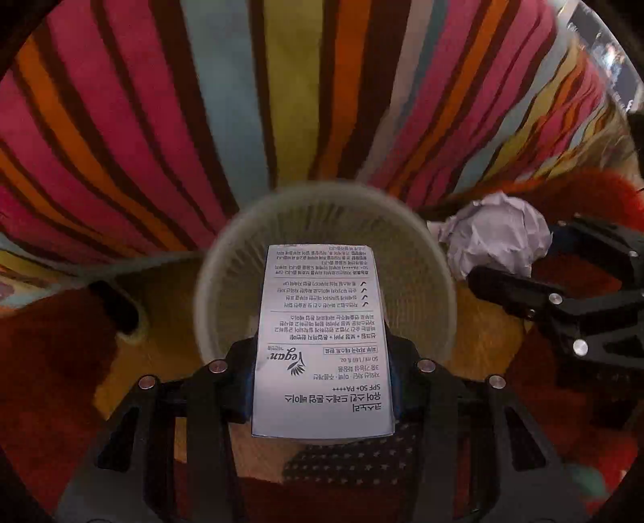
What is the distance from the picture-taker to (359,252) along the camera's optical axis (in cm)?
11.8

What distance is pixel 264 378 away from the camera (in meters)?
0.08

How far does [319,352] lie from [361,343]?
0.02 m

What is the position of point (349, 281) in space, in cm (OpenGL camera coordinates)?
(1.2, -0.9, -10.6)

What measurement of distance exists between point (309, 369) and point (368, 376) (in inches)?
0.82

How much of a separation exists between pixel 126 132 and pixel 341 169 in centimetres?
19.8

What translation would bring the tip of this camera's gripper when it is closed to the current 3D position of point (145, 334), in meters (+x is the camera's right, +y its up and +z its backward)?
(-0.333, -0.105, -0.237)

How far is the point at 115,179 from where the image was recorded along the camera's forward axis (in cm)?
14.3

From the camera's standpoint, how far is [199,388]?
0.07m

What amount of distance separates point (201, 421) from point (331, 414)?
0.04 meters

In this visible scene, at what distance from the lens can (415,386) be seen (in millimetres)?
72

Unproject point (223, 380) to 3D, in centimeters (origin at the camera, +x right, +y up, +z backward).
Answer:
(-3.3, -4.0, -7.2)

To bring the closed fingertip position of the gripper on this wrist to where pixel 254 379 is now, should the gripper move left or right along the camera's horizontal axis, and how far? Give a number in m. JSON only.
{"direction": "left", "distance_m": 0.023}

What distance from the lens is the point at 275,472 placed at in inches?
11.94

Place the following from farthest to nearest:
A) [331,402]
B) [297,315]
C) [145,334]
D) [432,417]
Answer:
[145,334] → [297,315] → [331,402] → [432,417]

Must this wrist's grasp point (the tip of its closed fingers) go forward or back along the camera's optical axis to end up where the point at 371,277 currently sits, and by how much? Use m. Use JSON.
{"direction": "back", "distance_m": 0.023}

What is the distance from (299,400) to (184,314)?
1.340ft

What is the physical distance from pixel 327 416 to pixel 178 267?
433 mm

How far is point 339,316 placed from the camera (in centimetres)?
9.5

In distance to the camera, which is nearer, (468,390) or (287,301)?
(468,390)

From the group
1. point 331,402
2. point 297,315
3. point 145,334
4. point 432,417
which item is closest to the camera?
point 432,417

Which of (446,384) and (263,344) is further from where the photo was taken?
(263,344)

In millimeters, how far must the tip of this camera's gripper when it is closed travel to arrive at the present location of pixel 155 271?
413

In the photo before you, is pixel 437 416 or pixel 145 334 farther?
pixel 145 334

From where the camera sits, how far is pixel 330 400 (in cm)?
7.4

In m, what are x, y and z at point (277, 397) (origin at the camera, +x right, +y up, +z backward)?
(-0.015, -0.045, -0.073)

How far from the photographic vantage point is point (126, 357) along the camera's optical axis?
0.34 m
